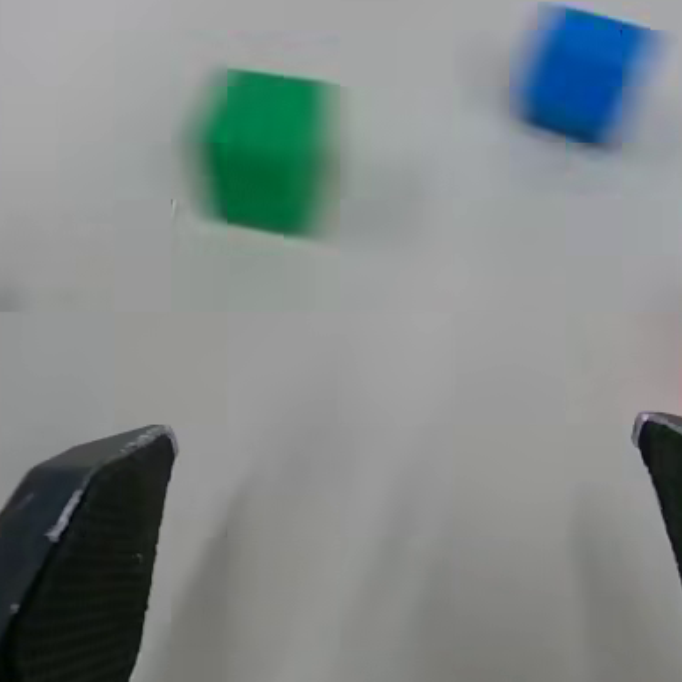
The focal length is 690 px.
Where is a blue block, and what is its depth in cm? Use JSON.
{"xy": [589, 60], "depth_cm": 19.4}
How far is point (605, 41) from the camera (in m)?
0.195
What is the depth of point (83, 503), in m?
0.069
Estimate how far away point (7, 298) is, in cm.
17.5
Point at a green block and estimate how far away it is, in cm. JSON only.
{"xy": [263, 136], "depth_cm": 17.0}
